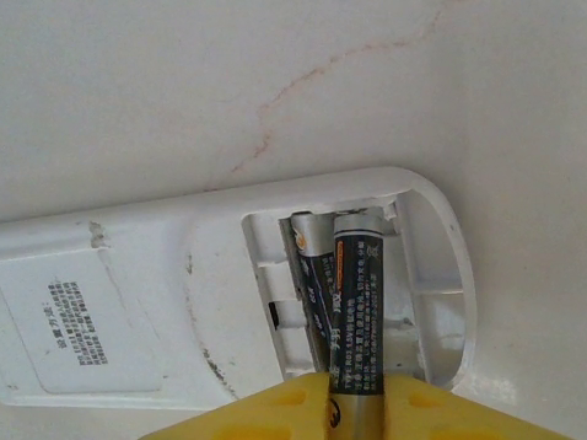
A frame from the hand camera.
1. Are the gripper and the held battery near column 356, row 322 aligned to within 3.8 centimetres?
Yes.
